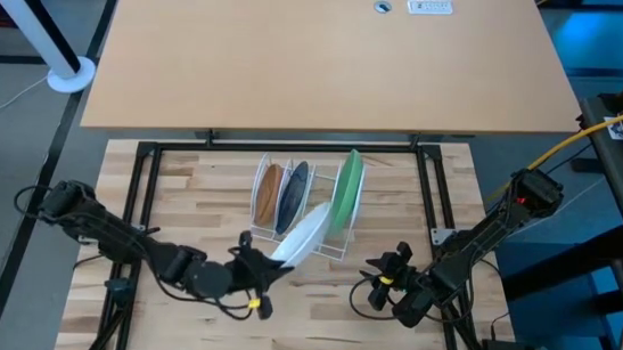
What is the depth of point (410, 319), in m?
0.772
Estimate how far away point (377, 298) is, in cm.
85.4
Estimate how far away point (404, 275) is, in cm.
85.3
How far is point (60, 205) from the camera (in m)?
0.677
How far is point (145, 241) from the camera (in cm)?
67.9
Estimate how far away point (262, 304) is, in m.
0.685
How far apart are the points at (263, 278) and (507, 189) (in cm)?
52.5
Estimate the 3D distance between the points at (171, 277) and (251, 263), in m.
0.152
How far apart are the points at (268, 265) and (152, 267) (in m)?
0.223
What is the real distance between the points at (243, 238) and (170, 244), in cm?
14.6
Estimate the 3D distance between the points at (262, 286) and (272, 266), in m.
0.052
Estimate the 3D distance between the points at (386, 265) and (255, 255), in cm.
32.6
